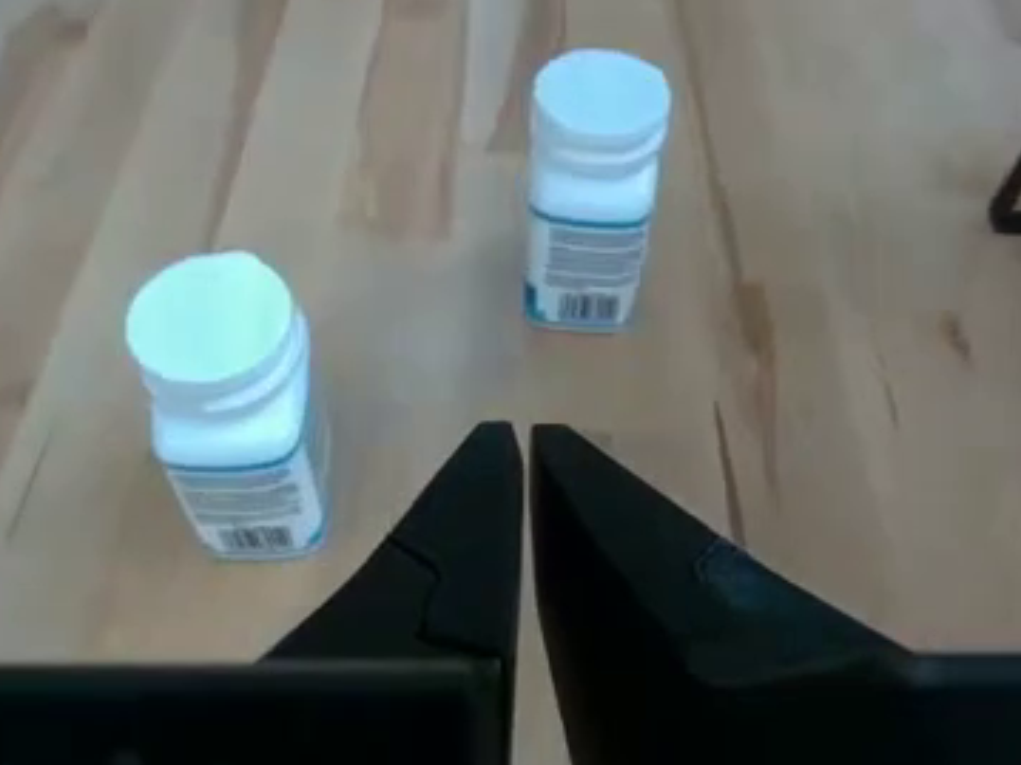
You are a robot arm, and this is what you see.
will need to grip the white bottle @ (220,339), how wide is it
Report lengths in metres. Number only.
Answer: 0.038
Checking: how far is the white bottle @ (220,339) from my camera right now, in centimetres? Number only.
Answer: 21.0
